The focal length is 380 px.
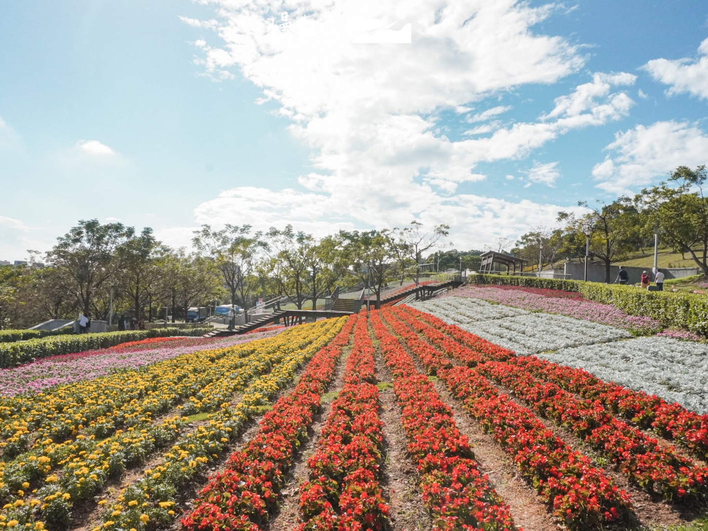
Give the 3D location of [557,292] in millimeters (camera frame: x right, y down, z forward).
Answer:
(13253, 1816, 25663)

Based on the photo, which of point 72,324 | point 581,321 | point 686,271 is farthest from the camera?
point 686,271

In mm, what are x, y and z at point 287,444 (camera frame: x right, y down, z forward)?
(-1167, 3123, 6626)

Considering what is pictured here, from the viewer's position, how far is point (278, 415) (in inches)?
307

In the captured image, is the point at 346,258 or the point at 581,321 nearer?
the point at 581,321

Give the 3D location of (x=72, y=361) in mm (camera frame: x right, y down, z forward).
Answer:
(-11478, 3903, 15172)

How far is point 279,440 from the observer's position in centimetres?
656

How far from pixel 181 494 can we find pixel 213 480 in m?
0.71

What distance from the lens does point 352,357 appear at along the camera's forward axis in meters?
13.6

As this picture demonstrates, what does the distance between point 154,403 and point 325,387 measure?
442 centimetres

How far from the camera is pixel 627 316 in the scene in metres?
16.9

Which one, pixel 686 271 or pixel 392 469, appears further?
pixel 686 271

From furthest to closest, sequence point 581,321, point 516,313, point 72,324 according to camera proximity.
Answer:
point 72,324, point 516,313, point 581,321

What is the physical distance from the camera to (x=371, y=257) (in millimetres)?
36808

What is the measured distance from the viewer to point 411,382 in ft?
32.7

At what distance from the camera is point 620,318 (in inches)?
665

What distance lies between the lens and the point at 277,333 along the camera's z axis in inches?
924

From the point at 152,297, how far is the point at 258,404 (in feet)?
123

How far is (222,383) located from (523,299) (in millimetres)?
20622

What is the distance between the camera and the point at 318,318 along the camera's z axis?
3362 cm

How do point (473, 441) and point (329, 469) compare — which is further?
point (473, 441)

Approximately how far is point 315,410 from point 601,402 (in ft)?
20.2

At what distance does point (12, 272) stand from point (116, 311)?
388 inches
